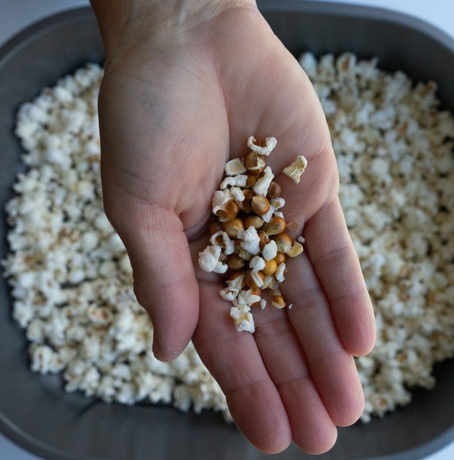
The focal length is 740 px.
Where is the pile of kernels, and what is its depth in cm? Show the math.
Location: (251, 232)
Endpoints: (243, 329), (255, 140)
Size in pixels = √((255 − 243)² + (329 − 140)²) = 189 px
Actual size ≈ 7.6 cm
Distance from the camera = focal length × actual size ÷ size in pixels = 740 × 7.6 ÷ 189 = 29.8 cm
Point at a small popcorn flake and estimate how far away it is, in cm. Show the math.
Location: (264, 182)
Endpoints: (258, 194), (270, 168)
Size in pixels = √((270 − 258)² + (194 − 168)²) = 29 px
Actual size ≈ 1.2 cm
Distance from the camera = focal length × actual size ÷ size in pixels = 740 × 1.2 ÷ 29 = 30.6 cm
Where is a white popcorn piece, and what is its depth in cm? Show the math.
Location: (262, 149)
Endpoints: (247, 145), (275, 146)
Size in pixels = √((275 − 247)² + (146 − 145)²) = 28 px
Actual size ≈ 1.1 cm
Distance from the camera = focal length × actual size ÷ size in pixels = 740 × 1.1 ÷ 28 = 29.1 cm
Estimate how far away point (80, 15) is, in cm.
36.5
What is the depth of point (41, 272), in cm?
38.0
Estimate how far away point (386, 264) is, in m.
0.378
